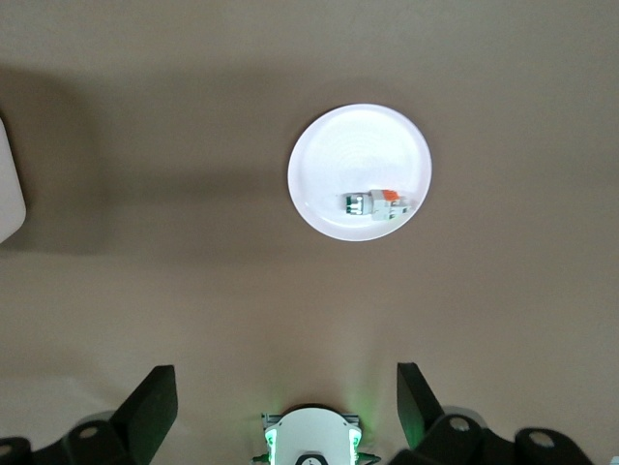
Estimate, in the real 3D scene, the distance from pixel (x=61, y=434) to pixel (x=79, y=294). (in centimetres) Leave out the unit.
37.5
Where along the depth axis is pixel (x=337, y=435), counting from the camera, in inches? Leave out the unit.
26.9
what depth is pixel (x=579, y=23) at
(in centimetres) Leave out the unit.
41.9
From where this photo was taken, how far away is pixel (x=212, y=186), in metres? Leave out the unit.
0.509
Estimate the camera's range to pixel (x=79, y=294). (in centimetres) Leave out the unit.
59.2
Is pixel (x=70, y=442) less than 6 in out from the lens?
Yes.
